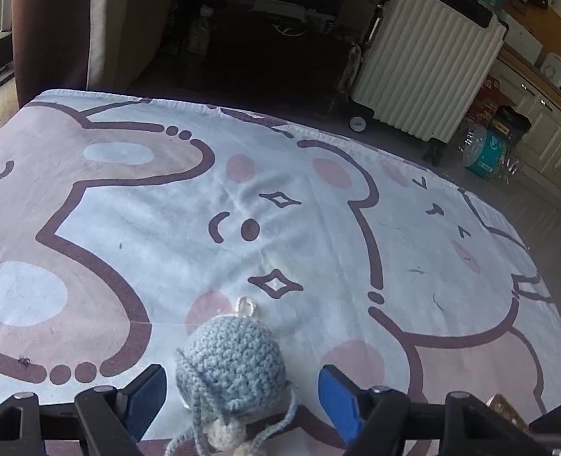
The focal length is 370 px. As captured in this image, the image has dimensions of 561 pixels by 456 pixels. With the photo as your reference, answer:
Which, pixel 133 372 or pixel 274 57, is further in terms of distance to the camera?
pixel 274 57

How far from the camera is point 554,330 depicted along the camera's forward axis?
1.143 feet

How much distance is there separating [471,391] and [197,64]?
863 mm

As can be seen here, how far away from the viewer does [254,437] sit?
0.483 feet

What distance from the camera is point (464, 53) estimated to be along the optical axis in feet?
2.81

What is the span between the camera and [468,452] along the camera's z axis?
0.06 meters

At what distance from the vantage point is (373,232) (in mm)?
335

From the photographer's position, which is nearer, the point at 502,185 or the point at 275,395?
the point at 275,395

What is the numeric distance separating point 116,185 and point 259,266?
134mm

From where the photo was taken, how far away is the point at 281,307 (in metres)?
0.23

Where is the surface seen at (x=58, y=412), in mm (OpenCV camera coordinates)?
(-60, 48, 75)

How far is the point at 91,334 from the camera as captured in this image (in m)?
0.17

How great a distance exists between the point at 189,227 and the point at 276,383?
0.488ft

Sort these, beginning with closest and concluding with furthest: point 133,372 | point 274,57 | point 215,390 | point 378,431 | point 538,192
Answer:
point 378,431
point 215,390
point 133,372
point 274,57
point 538,192

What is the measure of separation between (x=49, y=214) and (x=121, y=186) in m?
0.06

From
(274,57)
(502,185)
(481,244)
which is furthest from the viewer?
(502,185)

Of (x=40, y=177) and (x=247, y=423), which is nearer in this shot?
(x=247, y=423)

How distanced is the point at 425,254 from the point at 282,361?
23.8 centimetres

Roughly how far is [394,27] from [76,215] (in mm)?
927

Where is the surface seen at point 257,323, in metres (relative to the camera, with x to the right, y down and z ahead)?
(-0.011, 0.044, 0.165)

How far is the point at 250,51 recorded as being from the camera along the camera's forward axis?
814mm

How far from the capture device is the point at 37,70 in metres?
0.35

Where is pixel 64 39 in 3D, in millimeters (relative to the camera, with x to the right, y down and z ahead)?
(-247, -242, 342)
